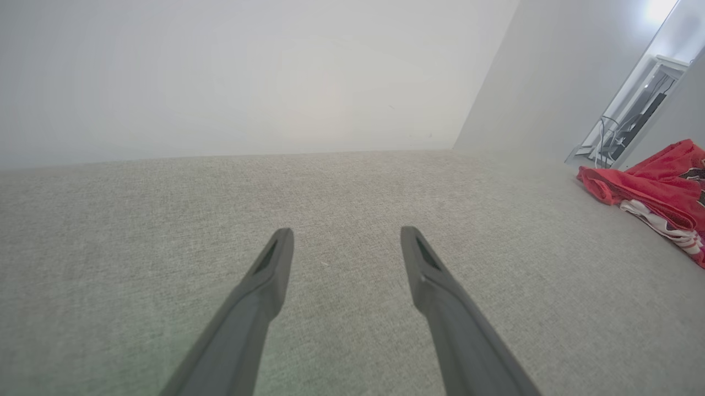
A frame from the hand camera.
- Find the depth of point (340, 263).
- The depth is 189 mm.
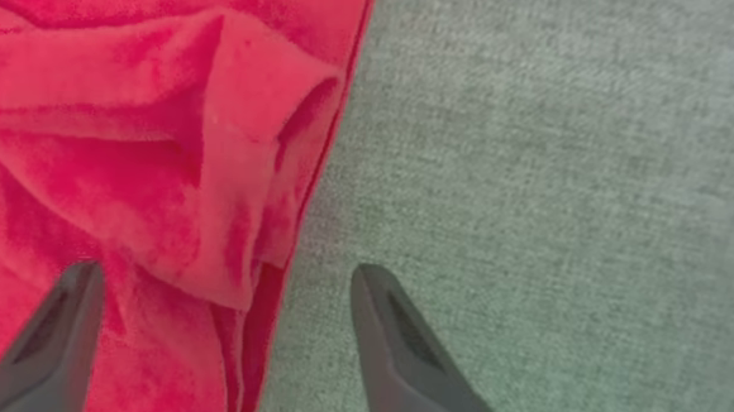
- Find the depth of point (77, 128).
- The depth is 103 mm.
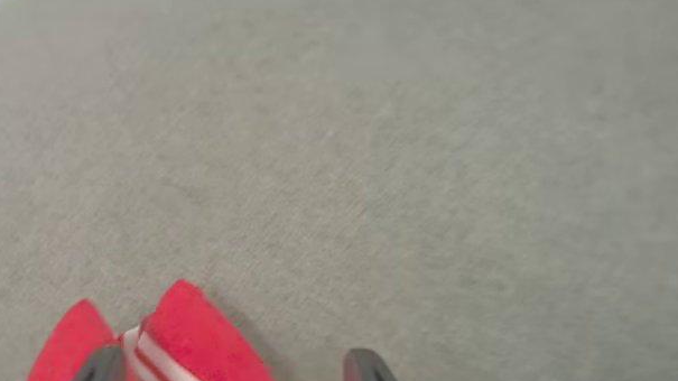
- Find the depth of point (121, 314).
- The depth is 234 mm.
